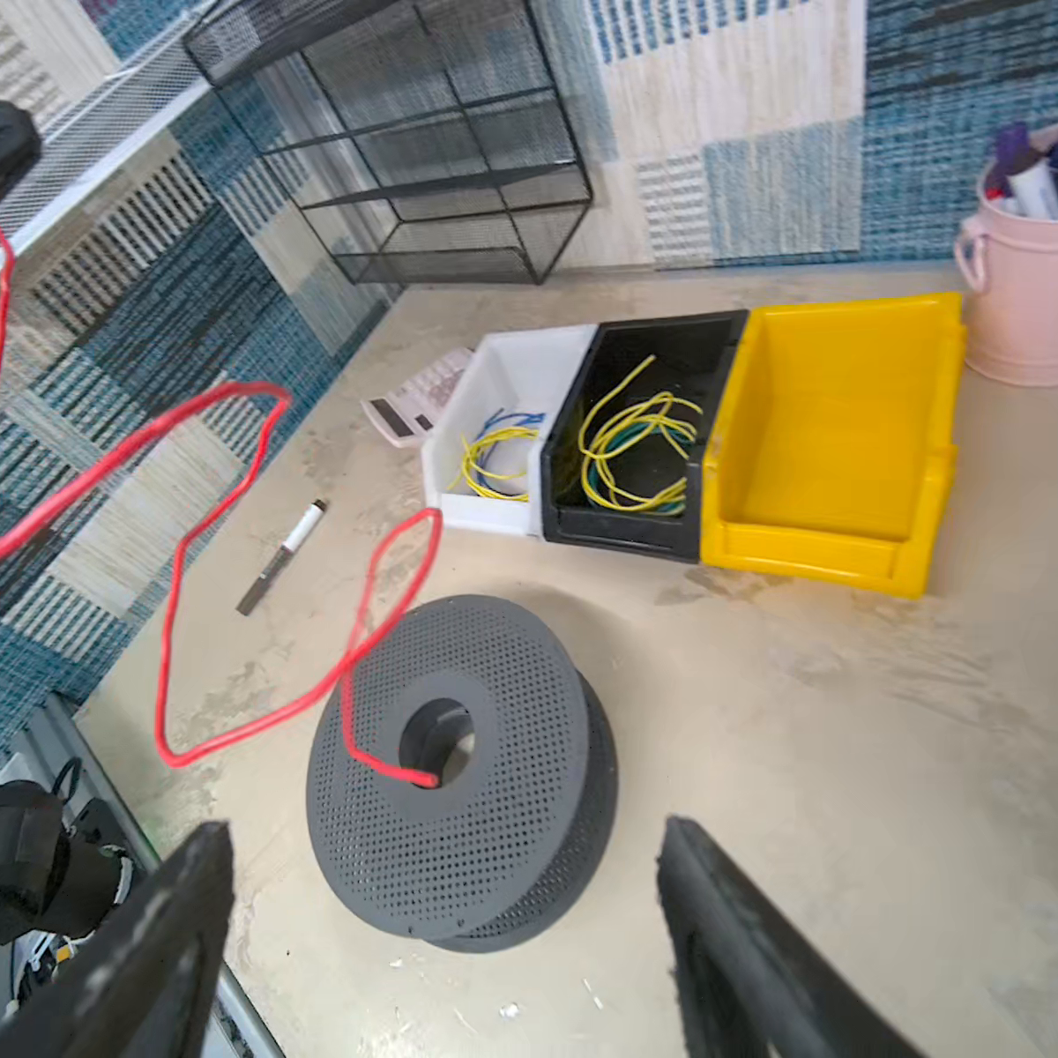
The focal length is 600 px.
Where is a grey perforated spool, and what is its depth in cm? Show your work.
Location: (489, 852)
Edges: (350, 910), (575, 666)
Span in pixels = sqrt((575 - 350)^2 + (910 - 666)^2) = 332 px
True span: about 18.6 cm
Depth = focal length * true span / span in pixels = 600 * 18.6 / 332 = 33.6 cm
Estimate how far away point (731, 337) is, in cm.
43.6
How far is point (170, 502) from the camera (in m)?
0.807
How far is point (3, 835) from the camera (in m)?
0.422
